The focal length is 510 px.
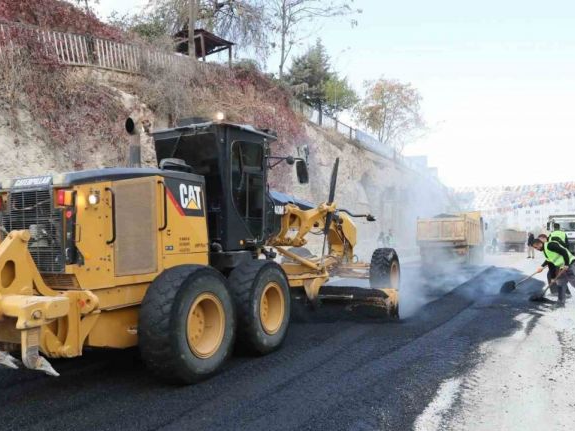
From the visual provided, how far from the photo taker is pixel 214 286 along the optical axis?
5.16 meters

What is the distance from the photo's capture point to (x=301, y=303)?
8381mm

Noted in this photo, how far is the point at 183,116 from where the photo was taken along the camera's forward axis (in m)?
16.7

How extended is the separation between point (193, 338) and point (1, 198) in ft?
7.66

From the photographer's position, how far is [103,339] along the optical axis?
4.71 meters

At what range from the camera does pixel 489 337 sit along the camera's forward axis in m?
6.91

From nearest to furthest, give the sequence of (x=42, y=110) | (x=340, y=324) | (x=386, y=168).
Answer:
(x=340, y=324) → (x=42, y=110) → (x=386, y=168)

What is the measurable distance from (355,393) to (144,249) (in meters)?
2.42

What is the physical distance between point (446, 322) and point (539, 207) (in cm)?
6736

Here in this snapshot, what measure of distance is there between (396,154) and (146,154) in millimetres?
29028

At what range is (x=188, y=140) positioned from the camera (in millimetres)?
6400

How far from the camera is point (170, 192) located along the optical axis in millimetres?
5244

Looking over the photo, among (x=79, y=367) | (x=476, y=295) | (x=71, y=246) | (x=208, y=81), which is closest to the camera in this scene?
(x=71, y=246)

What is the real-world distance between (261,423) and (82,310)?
179 centimetres

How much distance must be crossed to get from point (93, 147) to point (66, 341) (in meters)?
10.5

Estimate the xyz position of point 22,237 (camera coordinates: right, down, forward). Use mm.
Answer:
(-2225, 184, 4264)

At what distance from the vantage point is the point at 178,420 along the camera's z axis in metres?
4.05

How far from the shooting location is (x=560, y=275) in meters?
9.68

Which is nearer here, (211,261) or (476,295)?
(211,261)

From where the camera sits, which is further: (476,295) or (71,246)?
(476,295)

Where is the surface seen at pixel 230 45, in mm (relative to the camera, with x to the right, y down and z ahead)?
(-2773, -8257, 24858)

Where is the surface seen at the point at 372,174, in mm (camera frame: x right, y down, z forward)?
(5782, -2795, 35052)
